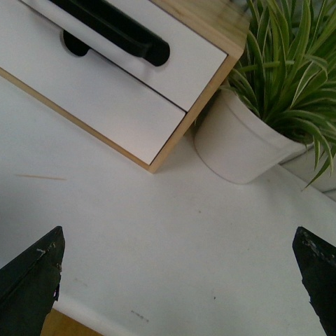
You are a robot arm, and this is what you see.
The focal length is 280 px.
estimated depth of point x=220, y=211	447 mm
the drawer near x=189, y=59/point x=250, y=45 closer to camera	the drawer near x=189, y=59
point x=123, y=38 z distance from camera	282 mm
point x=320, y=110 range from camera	418 mm
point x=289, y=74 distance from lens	397 mm
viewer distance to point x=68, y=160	358 mm
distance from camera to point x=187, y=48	300 mm
